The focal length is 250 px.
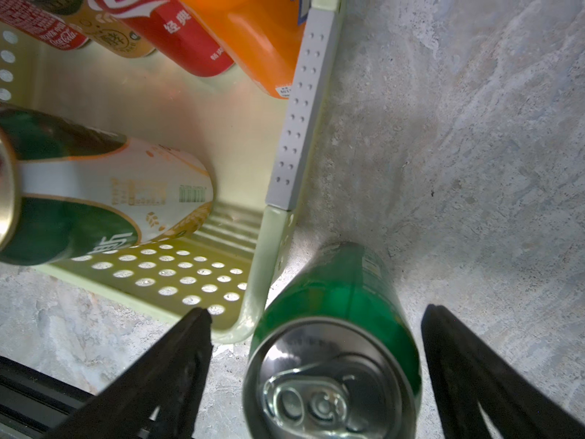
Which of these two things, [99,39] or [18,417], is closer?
[99,39]

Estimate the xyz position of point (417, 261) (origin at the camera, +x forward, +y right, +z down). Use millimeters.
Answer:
(174, 92, 29)

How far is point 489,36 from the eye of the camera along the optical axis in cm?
16.4

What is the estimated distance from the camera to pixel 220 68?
0.650 ft

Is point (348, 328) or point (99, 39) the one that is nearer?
point (348, 328)

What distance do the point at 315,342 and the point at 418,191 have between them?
0.466ft

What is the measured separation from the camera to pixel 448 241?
0.556 ft

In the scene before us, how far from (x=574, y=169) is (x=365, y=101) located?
0.15 m

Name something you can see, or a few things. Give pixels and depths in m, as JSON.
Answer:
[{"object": "pale yellow-green basket", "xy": [299, 132], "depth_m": 0.113}, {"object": "bright green can", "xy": [337, 289], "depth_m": 0.086}]

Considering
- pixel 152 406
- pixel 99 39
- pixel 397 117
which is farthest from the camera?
pixel 99 39

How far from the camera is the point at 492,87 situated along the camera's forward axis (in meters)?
0.16

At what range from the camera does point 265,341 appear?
0.08 metres

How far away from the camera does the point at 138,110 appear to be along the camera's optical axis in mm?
225

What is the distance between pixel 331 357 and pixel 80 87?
30.3cm

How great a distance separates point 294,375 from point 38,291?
29.6 centimetres

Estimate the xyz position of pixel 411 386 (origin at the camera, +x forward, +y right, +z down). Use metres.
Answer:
(0.072, 0.036, 0.047)

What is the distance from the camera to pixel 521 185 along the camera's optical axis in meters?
0.16

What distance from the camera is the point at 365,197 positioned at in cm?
18.3
